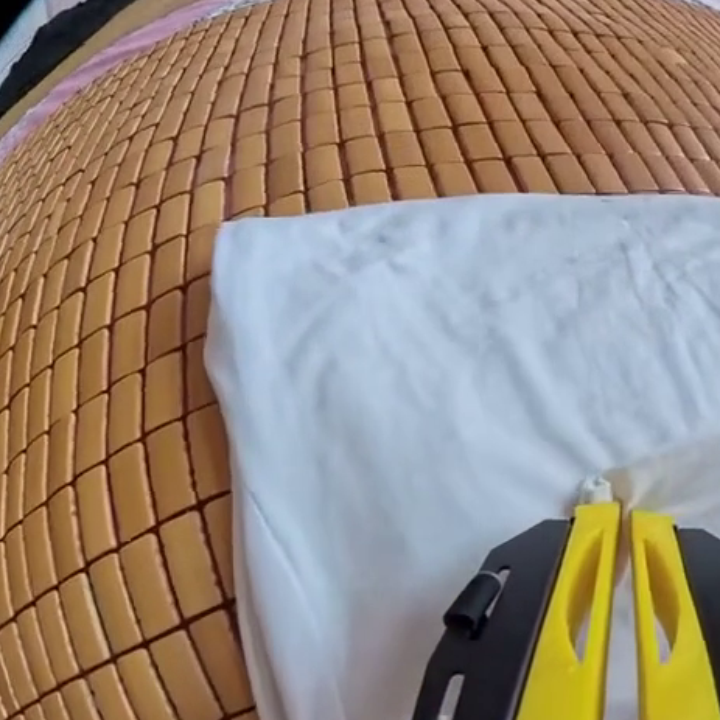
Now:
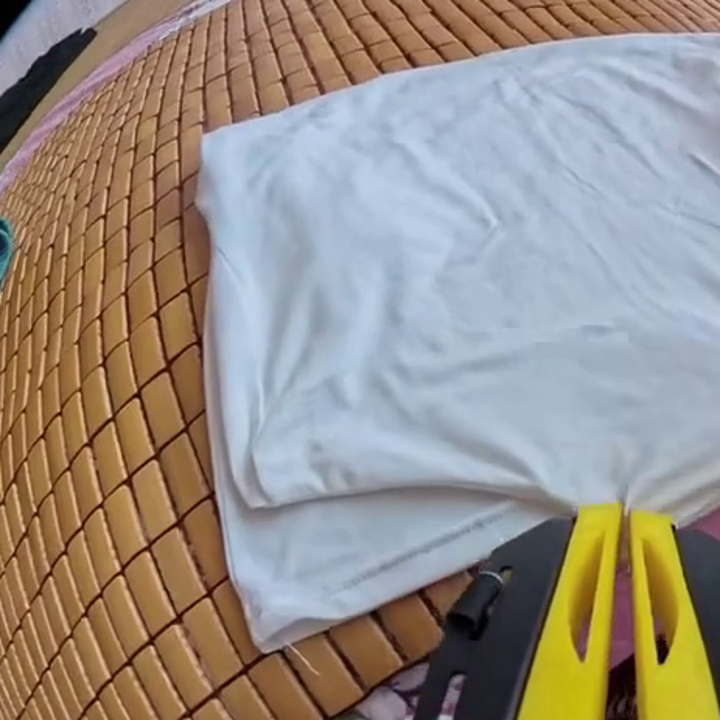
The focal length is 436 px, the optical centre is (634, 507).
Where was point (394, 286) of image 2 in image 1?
hidden
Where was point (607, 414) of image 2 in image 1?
out of view
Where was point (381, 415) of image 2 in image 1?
out of view
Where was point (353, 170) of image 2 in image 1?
[438, 367]
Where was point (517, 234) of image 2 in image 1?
hidden
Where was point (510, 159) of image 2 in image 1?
[643, 400]
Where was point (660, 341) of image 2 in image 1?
out of view
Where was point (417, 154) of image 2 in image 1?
[526, 363]
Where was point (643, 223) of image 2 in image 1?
out of view
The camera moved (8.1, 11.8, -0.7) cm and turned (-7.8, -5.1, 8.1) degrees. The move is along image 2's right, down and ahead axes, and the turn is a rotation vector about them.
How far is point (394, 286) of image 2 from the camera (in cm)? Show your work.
Same point in image 1: hidden, so can't triangulate
Depth by eye ≈ 16.6 cm
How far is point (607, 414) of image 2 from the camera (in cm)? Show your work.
Same point in image 1: out of view, so can't triangulate
Depth by eye ≈ 18.6 cm
